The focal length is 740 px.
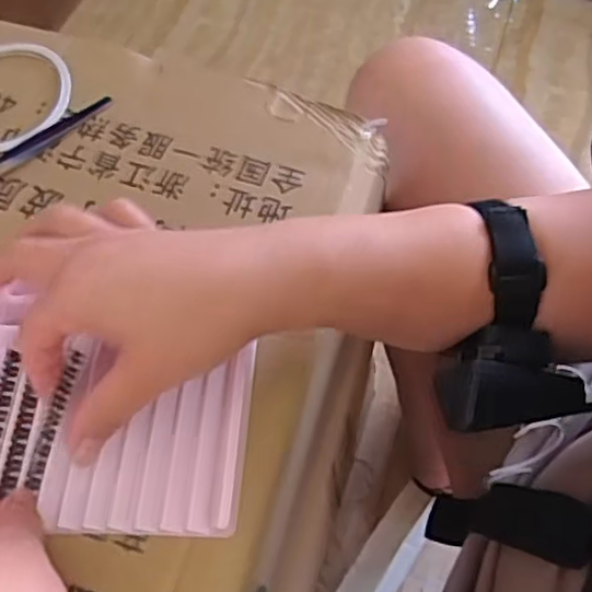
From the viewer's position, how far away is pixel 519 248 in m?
0.352

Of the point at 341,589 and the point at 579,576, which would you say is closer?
the point at 579,576

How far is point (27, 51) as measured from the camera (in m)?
0.503

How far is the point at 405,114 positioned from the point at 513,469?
0.893ft

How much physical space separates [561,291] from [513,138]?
0.703 ft

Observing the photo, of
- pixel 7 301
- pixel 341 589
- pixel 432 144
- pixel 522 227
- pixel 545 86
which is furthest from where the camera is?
pixel 545 86

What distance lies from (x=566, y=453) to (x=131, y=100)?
0.345 metres

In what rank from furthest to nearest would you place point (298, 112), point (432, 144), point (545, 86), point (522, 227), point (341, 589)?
point (545, 86) → point (341, 589) → point (432, 144) → point (298, 112) → point (522, 227)

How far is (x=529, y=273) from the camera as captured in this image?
1.155 ft

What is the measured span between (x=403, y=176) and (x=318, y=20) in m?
0.803

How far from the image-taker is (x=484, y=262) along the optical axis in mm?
349

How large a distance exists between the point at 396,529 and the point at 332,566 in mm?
84

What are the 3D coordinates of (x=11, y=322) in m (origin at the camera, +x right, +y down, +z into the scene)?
(-0.152, 0.013, 0.412)

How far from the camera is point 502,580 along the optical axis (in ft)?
1.276

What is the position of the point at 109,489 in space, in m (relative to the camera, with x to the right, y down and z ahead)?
(-0.086, 0.089, 0.365)

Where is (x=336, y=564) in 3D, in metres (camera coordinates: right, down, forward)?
(0.048, 0.300, 0.877)

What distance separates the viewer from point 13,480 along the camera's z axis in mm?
380

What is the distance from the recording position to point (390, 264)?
0.346 m

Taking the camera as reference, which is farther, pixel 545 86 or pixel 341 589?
pixel 545 86

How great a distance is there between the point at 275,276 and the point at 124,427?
0.106m

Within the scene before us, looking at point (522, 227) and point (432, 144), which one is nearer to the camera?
point (522, 227)

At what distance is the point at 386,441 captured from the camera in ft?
2.972

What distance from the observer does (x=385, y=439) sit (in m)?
0.906
